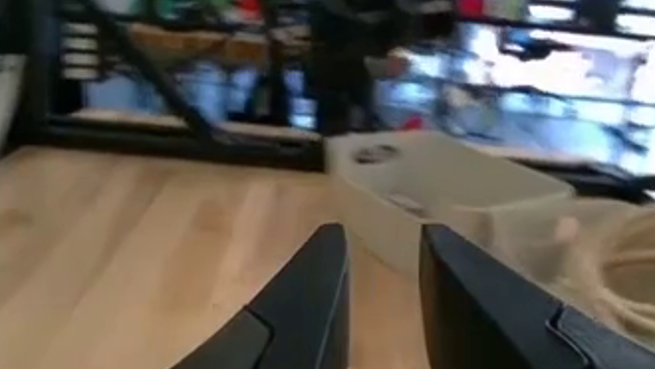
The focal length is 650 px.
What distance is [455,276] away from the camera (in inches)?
3.62

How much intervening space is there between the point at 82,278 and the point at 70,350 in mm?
90

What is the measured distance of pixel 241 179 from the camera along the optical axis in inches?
28.06

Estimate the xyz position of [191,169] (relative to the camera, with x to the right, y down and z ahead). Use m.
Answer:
(-0.153, -0.018, 0.732)

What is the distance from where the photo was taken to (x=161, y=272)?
1.651ft

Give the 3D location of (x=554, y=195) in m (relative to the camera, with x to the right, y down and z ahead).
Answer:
(0.177, 0.008, 0.500)

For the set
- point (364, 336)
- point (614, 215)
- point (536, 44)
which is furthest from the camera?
point (536, 44)

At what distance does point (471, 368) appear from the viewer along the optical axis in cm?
8.8

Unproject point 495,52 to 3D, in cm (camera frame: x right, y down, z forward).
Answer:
(108.1, -85.3, 410.5)

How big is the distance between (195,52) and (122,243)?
4.362 feet

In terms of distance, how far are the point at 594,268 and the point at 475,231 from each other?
0.284 ft

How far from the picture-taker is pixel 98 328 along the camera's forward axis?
0.42 m

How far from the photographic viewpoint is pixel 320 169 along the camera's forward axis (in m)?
0.77

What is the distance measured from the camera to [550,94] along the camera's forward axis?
13.739 feet

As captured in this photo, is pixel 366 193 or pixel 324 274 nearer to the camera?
pixel 324 274

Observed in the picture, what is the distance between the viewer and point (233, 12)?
6.861ft

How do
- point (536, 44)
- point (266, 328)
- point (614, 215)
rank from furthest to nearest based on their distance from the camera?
point (536, 44)
point (614, 215)
point (266, 328)

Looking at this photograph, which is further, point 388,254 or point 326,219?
point 326,219

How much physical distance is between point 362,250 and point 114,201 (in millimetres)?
245

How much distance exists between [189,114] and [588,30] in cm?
386.1

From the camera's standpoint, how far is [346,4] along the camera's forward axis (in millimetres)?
580

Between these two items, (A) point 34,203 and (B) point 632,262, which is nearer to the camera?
(B) point 632,262

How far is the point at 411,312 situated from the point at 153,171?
36.2 centimetres
